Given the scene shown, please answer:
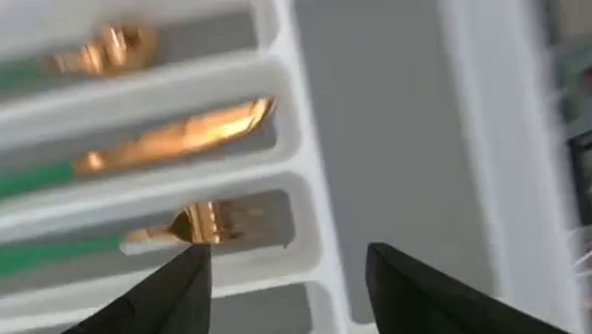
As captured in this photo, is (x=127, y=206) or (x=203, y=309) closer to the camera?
(x=203, y=309)

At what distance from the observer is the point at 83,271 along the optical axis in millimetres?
255

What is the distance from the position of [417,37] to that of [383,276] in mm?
215

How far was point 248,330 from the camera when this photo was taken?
0.264m

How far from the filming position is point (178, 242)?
0.260 meters

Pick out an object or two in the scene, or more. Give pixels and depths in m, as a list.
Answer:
- fork (206, 223): 0.258 m
- spoon (108, 46): 0.242 m
- knife (181, 133): 0.261 m

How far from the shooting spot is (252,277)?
24.4 centimetres

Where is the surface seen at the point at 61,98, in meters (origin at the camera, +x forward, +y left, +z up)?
(0.246, 0.142, 0.042)

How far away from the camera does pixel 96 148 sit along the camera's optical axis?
25.7 centimetres

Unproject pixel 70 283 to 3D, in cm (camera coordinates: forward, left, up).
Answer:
(25.4, 14.4, -7.4)

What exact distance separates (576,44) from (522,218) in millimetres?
393

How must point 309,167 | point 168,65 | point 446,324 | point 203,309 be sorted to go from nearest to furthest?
point 446,324
point 203,309
point 309,167
point 168,65

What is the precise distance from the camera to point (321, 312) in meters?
0.258

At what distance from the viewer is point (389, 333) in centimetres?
9.4

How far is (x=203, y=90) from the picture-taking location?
9.92 inches

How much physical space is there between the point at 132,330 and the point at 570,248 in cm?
25.7

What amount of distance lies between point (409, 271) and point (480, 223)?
210mm

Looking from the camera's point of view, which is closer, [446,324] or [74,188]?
[446,324]
